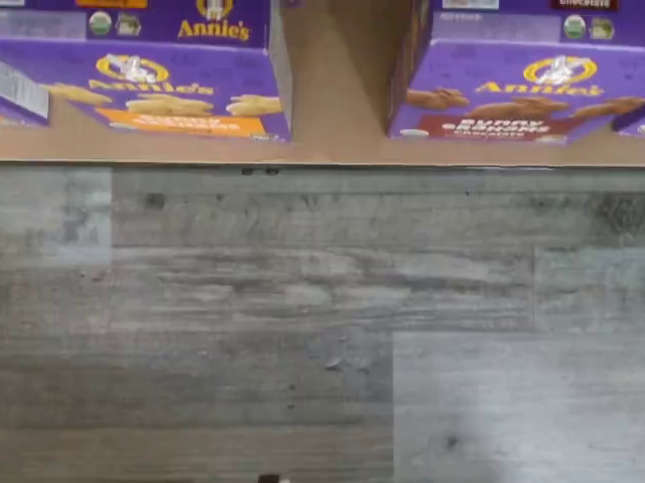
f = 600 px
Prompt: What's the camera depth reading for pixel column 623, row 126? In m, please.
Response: ~0.455 m

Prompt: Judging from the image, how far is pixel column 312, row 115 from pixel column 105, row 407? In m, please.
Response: ~0.307 m

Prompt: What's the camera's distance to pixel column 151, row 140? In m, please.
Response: ~0.466 m

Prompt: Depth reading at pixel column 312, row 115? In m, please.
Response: ~0.469 m

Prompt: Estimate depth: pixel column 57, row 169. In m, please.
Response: ~0.534 m

